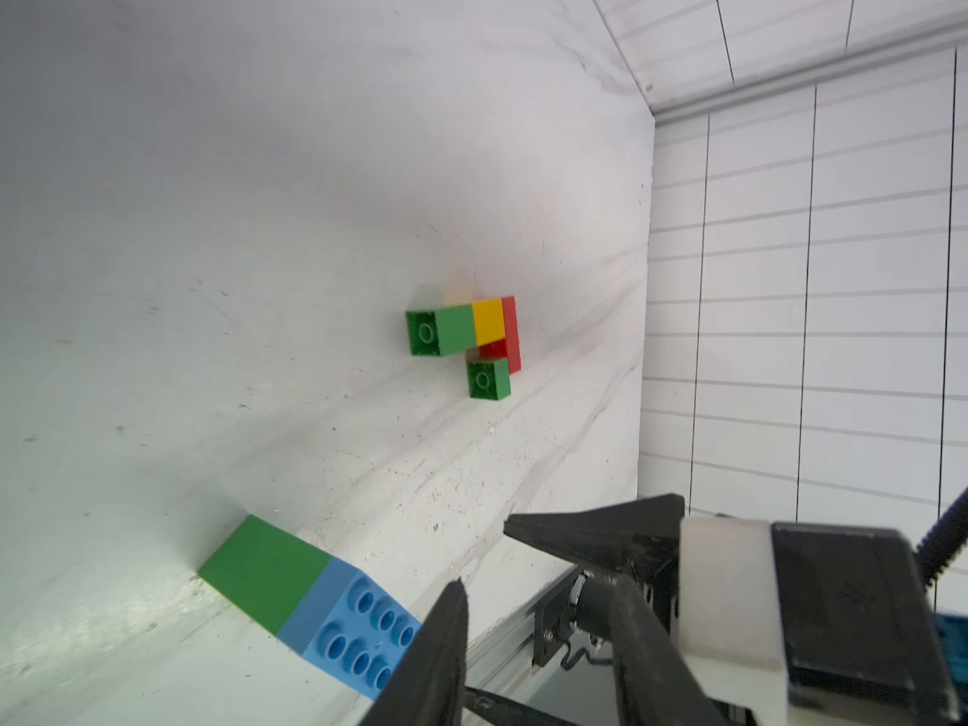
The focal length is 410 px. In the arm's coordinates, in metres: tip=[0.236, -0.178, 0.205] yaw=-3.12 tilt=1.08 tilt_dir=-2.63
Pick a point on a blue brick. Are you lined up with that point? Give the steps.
Blue brick: pixel (348, 628)
Going straight down, the gripper lands at: (187, 471)
Error right in the picture: about 0.019 m
Error up in the picture: about -0.049 m
Picture right, in the arm's axes = (cos(yaw), sin(yaw)) = (cos(-3.12), sin(-3.12)) = (-1.000, -0.022)
Picture up, in the arm's axes = (-sin(yaw), cos(yaw)) = (0.022, -1.000)
Move = error right * picture right + error up * picture up = 0.019 * (-1.000, -0.022) + (-0.049) * (0.022, -1.000) = (-0.020, 0.049) m
New position = tip + move = (0.236, -0.178) + (-0.020, 0.049) = (0.216, -0.129) m
Distance to move = sqrt((-0.020)^2 + 0.049^2) = 0.053 m
Lined up (within 0.02 m)? 0.053 >= 0.02, so no
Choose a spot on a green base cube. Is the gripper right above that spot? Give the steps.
Green base cube: pixel (440, 331)
Going straight down, the gripper lands at: (187, 471)
Error right in the picture: about 0.134 m
Error up in the picture: about 0.065 m
Picture right, in the arm's axes = (cos(yaw), sin(yaw)) = (cos(-3.12), sin(-3.12)) = (-1.000, -0.022)
Picture up, in the arm's axes = (-sin(yaw), cos(yaw)) = (0.022, -1.000)
Move = error right * picture right + error up * picture up = 0.134 * (-1.000, -0.022) + 0.065 * (0.022, -1.000) = (-0.133, -0.068) m
New position = tip + move = (0.236, -0.178) + (-0.133, -0.068) = (0.103, -0.246) m
Distance to move = sqrt((-0.133)^2 + (-0.068)^2) = 0.149 m
Lined up (within 0.02 m)? 0.149 >= 0.02, so no
